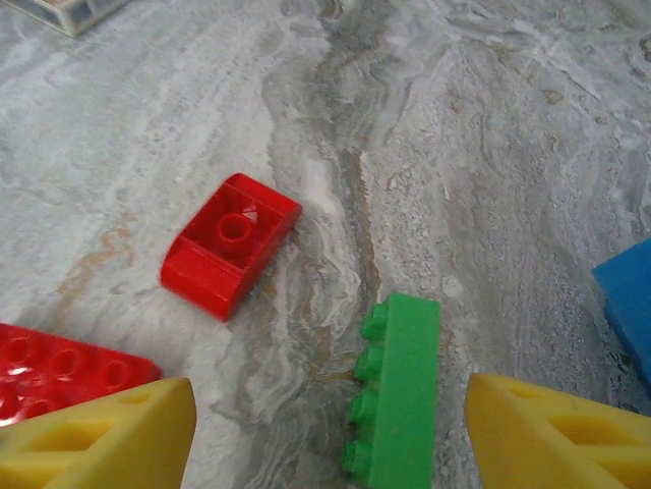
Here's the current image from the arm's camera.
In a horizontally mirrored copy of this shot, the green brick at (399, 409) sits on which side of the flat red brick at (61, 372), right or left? left
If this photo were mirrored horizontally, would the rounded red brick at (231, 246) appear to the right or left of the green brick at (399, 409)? right
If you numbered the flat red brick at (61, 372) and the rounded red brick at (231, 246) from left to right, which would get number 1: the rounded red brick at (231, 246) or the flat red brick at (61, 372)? the flat red brick
